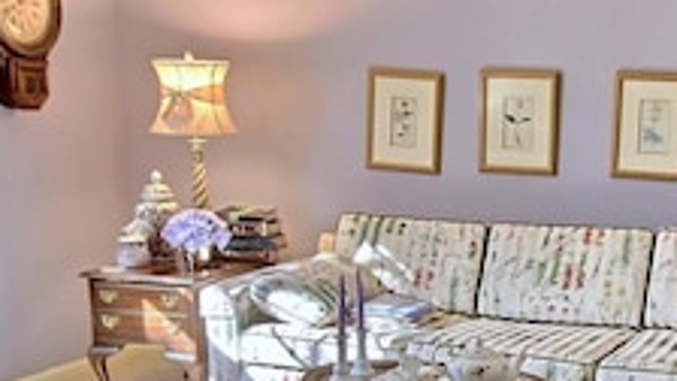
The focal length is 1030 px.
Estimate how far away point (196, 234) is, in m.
4.289
